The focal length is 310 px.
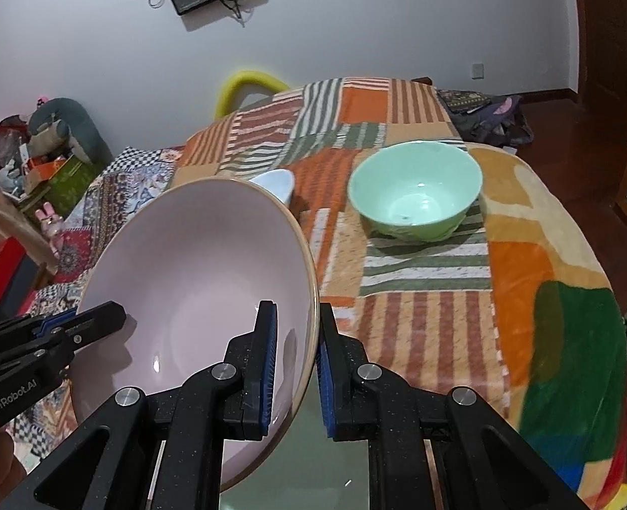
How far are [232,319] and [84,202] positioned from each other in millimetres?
1034

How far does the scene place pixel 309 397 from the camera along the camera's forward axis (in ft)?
0.77

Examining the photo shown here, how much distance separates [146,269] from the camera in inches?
6.79

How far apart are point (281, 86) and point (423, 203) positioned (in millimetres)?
1318

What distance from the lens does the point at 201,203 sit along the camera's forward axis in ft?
0.53

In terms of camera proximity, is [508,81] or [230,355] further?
[508,81]

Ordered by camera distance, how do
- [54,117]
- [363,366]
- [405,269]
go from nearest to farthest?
[363,366] → [405,269] → [54,117]

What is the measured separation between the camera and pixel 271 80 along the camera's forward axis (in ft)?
4.40

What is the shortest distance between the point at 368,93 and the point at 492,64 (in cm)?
131.8

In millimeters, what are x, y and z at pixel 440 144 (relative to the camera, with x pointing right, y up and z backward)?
(154, 129, -333)

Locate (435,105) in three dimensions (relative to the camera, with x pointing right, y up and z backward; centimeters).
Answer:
(27.9, 32.8, -59.9)

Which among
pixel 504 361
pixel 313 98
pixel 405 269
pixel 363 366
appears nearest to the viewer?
pixel 363 366

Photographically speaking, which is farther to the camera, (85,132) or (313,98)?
(85,132)

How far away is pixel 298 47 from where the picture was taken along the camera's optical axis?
1248mm

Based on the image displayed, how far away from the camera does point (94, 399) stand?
0.13 metres

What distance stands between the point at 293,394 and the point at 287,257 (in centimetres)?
6.0

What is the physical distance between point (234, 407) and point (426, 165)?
344 millimetres

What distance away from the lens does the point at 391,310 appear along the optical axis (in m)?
0.27

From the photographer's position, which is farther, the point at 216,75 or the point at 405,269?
the point at 216,75

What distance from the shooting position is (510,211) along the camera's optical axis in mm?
293

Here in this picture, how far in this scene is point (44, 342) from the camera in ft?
0.34

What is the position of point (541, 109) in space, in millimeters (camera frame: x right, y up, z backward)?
(1463, 872, -1405)

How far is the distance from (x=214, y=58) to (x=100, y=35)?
0.66 meters
